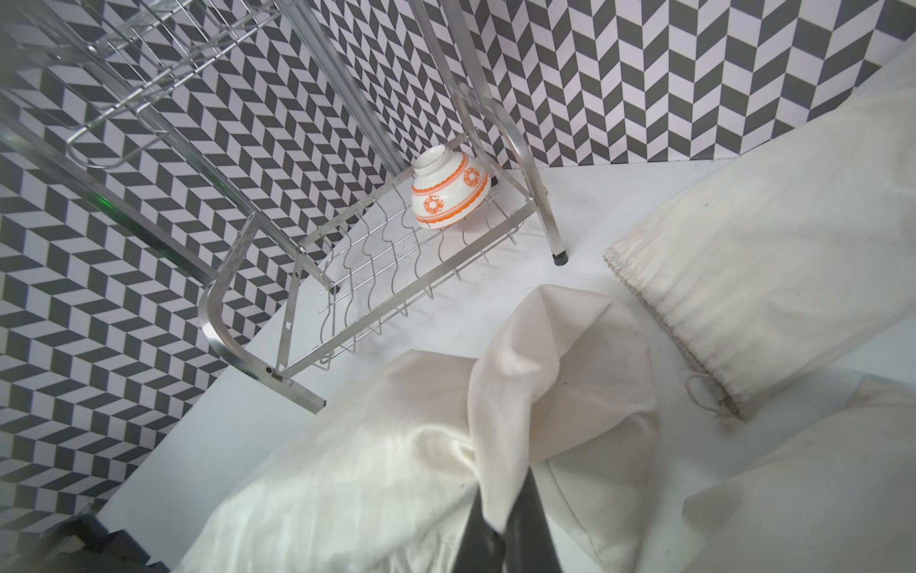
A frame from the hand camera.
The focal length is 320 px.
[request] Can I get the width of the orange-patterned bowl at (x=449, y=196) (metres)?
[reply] 0.106
